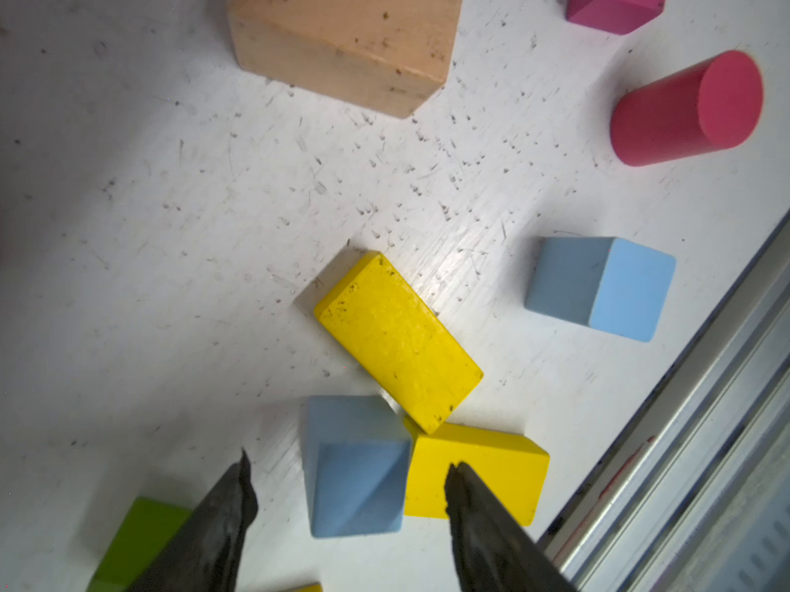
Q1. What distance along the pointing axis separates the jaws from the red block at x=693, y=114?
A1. 63 mm

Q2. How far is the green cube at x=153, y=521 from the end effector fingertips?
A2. 71 mm

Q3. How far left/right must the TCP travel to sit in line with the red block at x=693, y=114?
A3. right by 117 mm

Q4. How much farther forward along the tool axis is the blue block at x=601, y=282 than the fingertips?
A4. 38 mm

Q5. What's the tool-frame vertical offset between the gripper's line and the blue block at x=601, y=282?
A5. up by 40 mm

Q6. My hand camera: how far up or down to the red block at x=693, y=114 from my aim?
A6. up by 87 mm

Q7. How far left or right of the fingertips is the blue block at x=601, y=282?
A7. right by 85 mm

